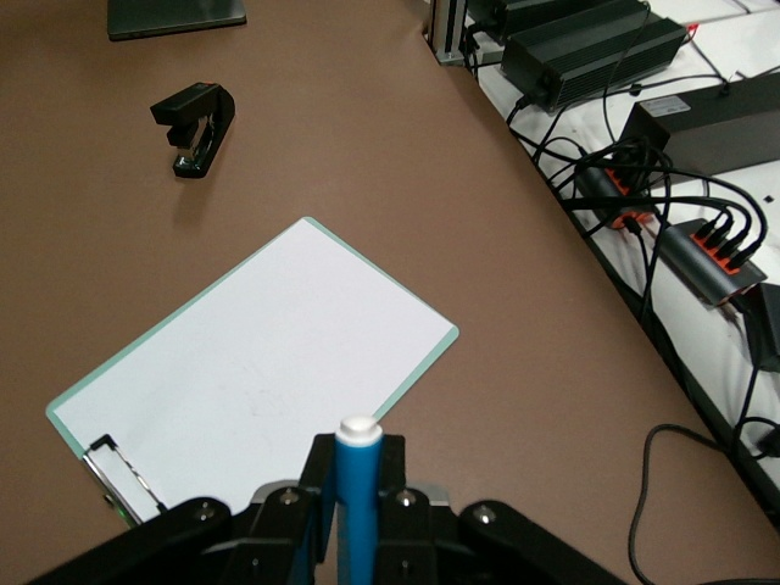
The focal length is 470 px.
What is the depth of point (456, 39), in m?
0.70
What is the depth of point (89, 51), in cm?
71.2
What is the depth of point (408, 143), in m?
0.61
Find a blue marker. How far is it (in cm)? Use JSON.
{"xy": [358, 435], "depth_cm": 14.3}
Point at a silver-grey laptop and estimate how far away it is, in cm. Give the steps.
Position in the image: (134, 18)
Edges: (107, 20), (245, 20)
Size in the image = 245 - 107 = 138 px
Physical size ~ 21.6 cm
Depth = focal length * physical size / size in the image = 470 * 21.6 / 138 = 73.6 cm
